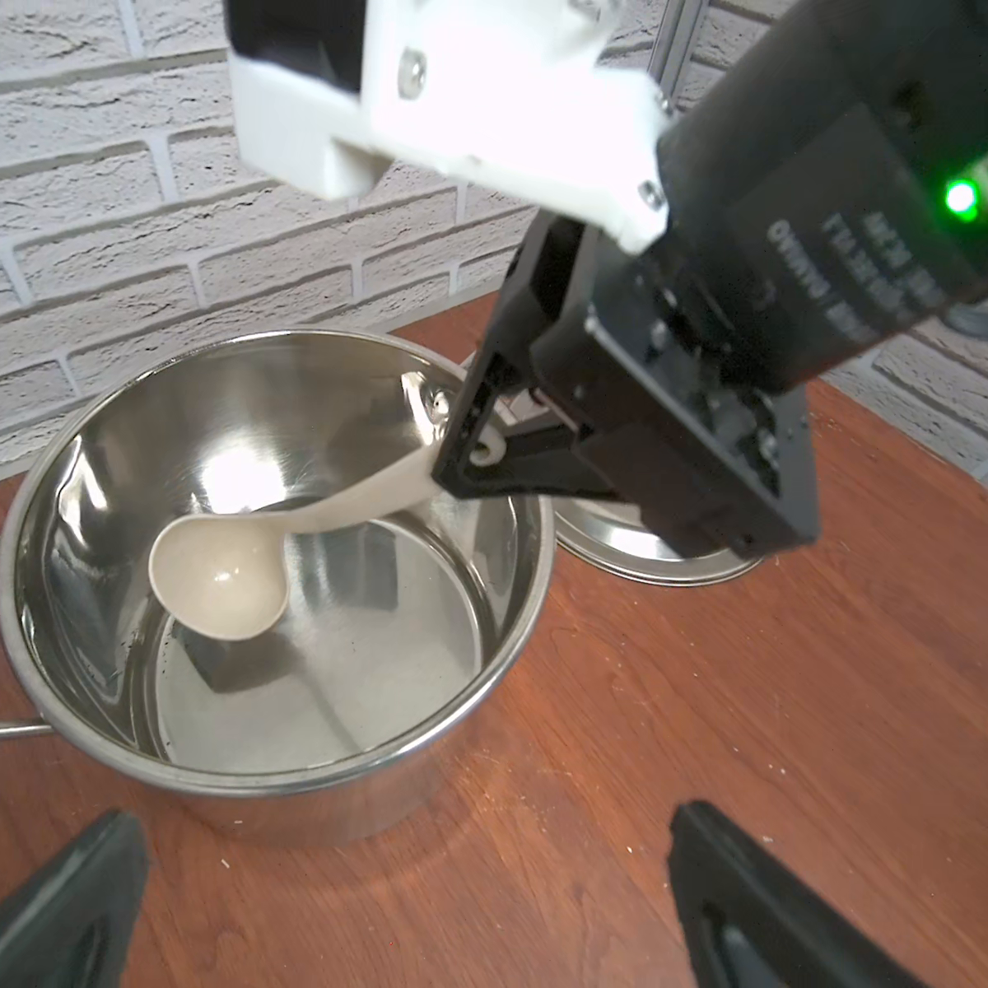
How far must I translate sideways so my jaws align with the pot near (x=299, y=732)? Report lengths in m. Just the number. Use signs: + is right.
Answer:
-0.073
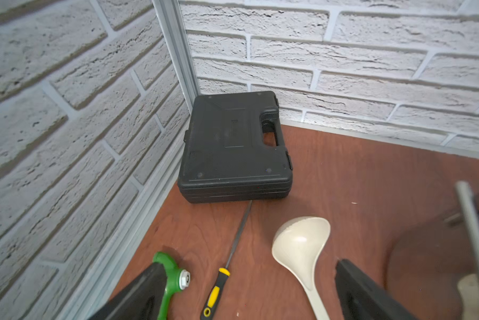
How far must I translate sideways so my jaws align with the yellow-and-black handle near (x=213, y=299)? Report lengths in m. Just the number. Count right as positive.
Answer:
-0.050
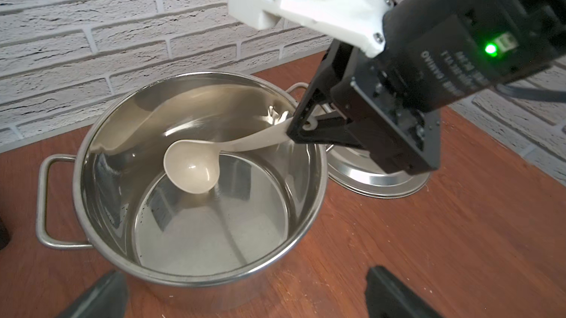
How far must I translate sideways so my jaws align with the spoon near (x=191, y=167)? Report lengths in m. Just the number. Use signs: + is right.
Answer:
-0.082
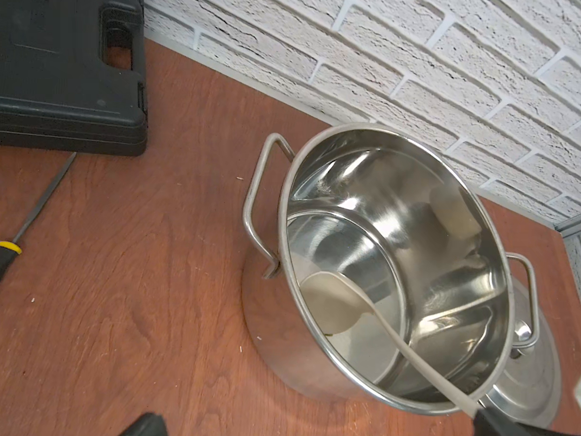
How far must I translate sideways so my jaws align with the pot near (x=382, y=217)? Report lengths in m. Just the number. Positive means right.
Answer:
0.083
